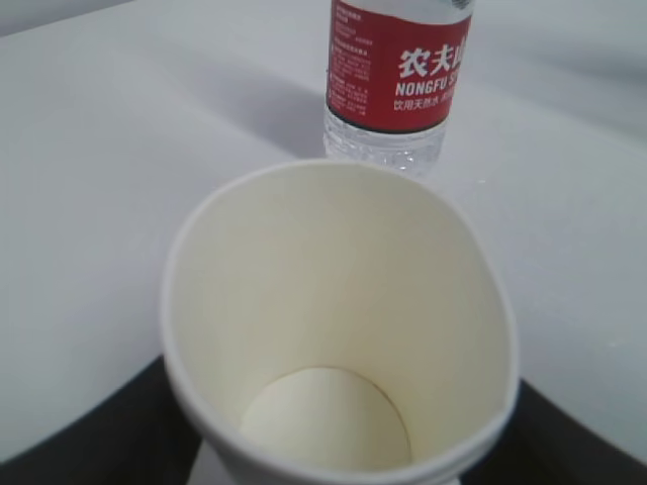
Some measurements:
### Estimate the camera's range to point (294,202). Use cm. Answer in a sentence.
The camera sees point (294,202) at a depth of 12.0 centimetres.

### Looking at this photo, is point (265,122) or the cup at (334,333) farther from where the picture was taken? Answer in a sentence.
Ranking point (265,122) and the cup at (334,333) by depth, the farther comes out as point (265,122).

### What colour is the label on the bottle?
Red with white writing

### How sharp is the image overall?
It is a little soft and grainy, though the large print can still be read.

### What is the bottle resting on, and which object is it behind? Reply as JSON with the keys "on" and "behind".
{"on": "white surface", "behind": "cup"}

